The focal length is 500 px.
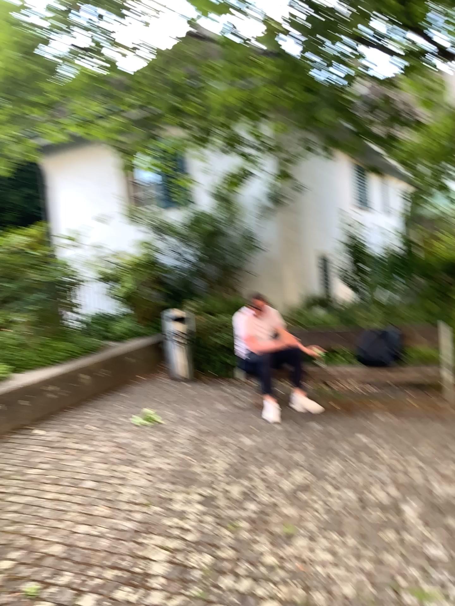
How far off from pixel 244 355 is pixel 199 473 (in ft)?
5.45

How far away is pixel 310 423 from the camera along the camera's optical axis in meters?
3.95

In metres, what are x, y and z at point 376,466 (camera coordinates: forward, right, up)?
(3.10, 0.92, -1.05)

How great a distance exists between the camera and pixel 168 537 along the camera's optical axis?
8.16 ft

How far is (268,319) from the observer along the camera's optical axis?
4.84 meters

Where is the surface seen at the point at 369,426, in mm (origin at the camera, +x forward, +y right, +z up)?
(3787, 1077, -976)

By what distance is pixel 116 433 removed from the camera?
409 centimetres

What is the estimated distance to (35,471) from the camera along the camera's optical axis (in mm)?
3449

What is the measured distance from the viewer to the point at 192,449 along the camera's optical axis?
3623 millimetres

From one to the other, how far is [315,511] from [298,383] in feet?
7.39

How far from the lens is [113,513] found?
2773mm

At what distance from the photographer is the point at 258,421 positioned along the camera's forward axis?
4.13 m

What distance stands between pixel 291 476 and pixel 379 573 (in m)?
1.01

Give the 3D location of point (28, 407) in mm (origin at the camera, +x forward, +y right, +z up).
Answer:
(4750, -1866, -1046)

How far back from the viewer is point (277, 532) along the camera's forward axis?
8.02 ft

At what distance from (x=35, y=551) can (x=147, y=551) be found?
1.85 feet
